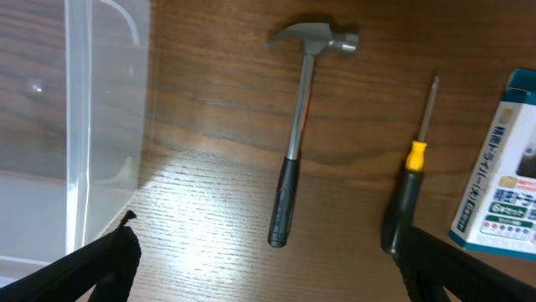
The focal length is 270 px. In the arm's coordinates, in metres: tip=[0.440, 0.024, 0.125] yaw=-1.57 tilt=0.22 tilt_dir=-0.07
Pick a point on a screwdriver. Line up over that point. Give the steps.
Screwdriver: at (397, 222)
Spot straight below the gripper: (263, 157)
Error right in the picture: about 0.112 m
Error up in the picture: about -0.052 m
Picture right, in the arm's axes = (cos(yaw), sin(yaw)) = (cos(-1.57), sin(-1.57)) = (0.001, -1.000)
Picture up, in the arm's axes = (-sin(yaw), cos(yaw)) = (1.000, 0.001)
Move = error right * picture right + error up * picture up = 0.112 * (0.001, -1.000) + (-0.052) * (1.000, 0.001) = (-0.052, -0.112) m
Goal = tip + move = (0.440, 0.024) + (-0.052, -0.112) = (0.388, -0.088) m
Length of the move = sqrt((-0.052)^2 + (-0.112)^2) = 0.123 m
Lined up to begin with (within 0.02 m)? 0.123 >= 0.02, so no
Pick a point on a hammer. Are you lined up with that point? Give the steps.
Hammer: at (321, 40)
Spot straight below the gripper: (263, 157)
Error right in the picture: about 0.040 m
Error up in the picture: about 0.089 m
Picture right, in the arm's axes = (cos(yaw), sin(yaw)) = (cos(-1.57), sin(-1.57)) = (0.001, -1.000)
Picture up, in the arm's axes = (-sin(yaw), cos(yaw)) = (1.000, 0.001)
Move = error right * picture right + error up * picture up = 0.040 * (0.001, -1.000) + 0.089 * (1.000, 0.001) = (0.089, -0.040) m
Goal = tip + move = (0.440, 0.024) + (0.089, -0.040) = (0.529, -0.016) m
Length of the move = sqrt(0.089^2 + (-0.040)^2) = 0.098 m
Lined up (within 0.02 m)? 0.098 >= 0.02, so no
